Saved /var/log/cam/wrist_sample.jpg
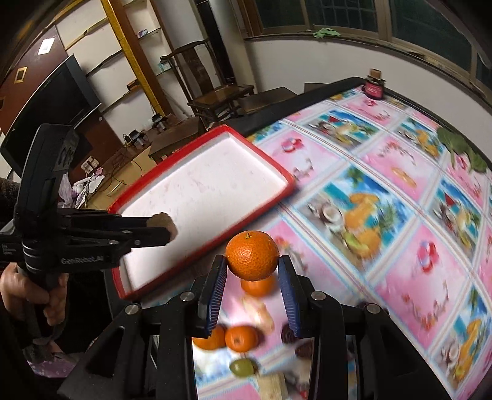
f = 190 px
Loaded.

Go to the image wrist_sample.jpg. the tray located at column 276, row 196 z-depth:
24 centimetres.
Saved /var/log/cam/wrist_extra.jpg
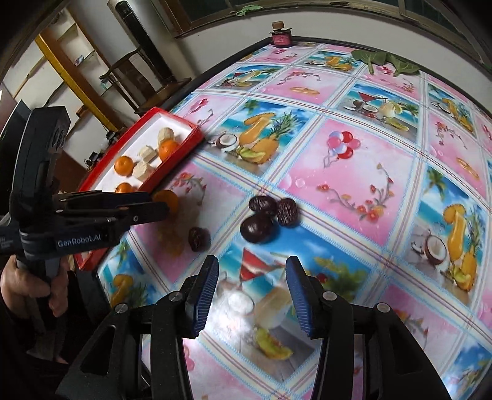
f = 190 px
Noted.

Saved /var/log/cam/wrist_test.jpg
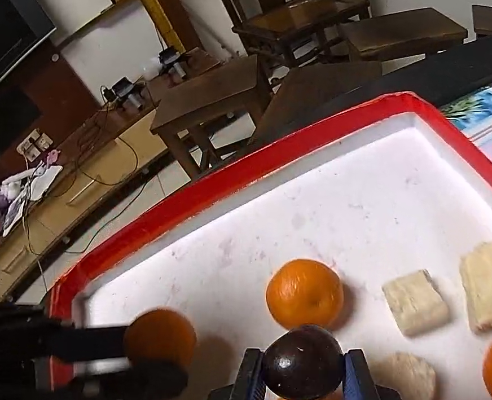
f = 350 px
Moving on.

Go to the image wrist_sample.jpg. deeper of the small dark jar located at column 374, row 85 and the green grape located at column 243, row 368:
The small dark jar.
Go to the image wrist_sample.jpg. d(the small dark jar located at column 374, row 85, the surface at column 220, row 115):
123 centimetres.
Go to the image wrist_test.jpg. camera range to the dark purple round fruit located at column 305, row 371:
10 centimetres.
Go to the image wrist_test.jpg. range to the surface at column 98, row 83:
175 centimetres.
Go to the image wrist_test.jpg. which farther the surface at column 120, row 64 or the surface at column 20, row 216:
The surface at column 120, row 64.
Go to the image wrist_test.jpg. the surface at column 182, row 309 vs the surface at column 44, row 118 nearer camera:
The surface at column 182, row 309.
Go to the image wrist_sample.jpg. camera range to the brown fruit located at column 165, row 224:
18 centimetres.
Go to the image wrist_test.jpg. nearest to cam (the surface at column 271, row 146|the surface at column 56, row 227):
The surface at column 271, row 146.
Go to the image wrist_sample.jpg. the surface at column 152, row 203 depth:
32 centimetres.
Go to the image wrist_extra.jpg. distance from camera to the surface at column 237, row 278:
17 centimetres.
